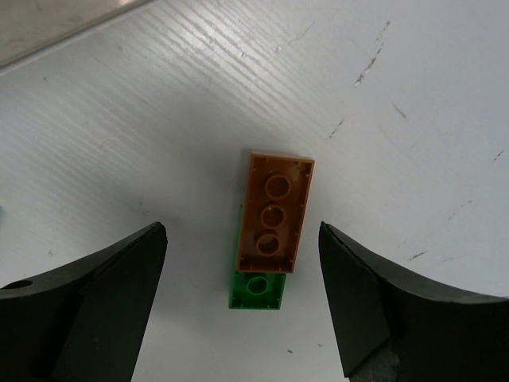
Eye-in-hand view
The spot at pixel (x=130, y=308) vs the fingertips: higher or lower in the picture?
lower
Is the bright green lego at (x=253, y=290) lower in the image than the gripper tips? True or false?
true
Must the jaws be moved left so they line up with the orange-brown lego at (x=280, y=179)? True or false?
false
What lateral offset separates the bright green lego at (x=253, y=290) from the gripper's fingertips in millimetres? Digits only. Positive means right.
+5
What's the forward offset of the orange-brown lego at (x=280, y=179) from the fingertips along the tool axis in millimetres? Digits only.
24
